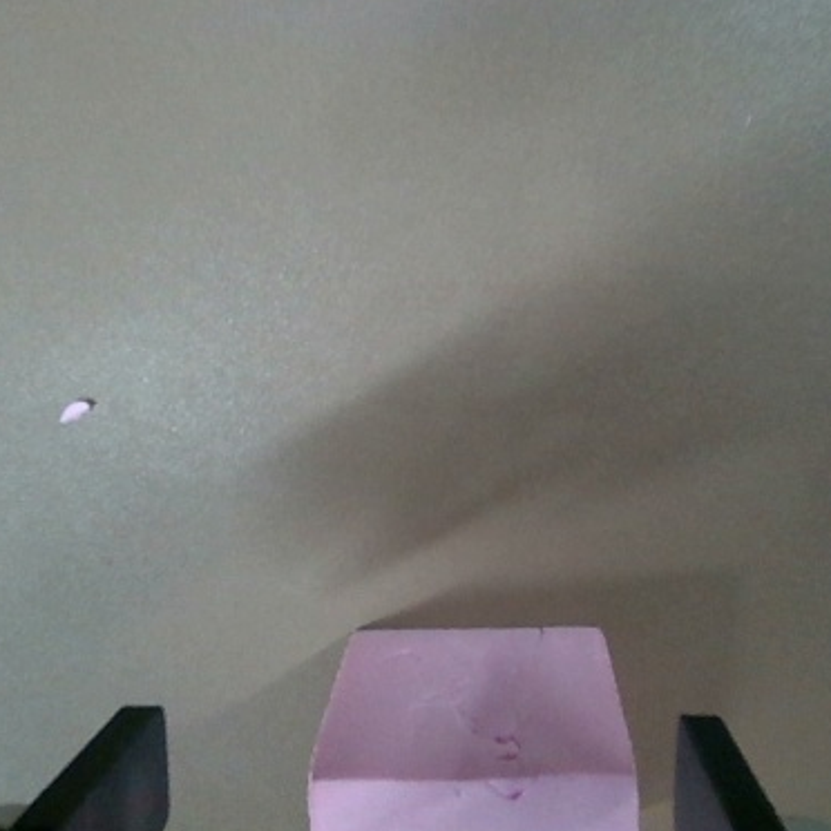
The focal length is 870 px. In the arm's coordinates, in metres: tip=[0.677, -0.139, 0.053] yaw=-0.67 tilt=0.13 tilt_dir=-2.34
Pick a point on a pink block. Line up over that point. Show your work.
Pink block: at (474, 807)
Going straight down, the gripper lands at: (429, 718)
Gap right in the picture ≈ 0.009 m
Gap up in the picture ≈ -0.010 m
Picture right, in the arm's axes = (cos(yaw), sin(yaw)) = (cos(-0.67), sin(-0.67)) = (0.784, -0.621)
Picture up, in the arm's axes = (-sin(yaw), cos(yaw)) = (0.621, 0.784)
Move = gap right × picture right + gap up × picture up = 0.009 × (0.784, -0.621) + (-0.010) × (0.621, 0.784) = (0.001, -0.013) m
Target = tip + move = (0.677, -0.139) + (0.001, -0.013) = (0.678, -0.152) m
Distance to move = √(0.001² + (-0.013)²) = 0.013 m
Lined up already (within 0.02 m)? 0.013 < 0.02, so yes
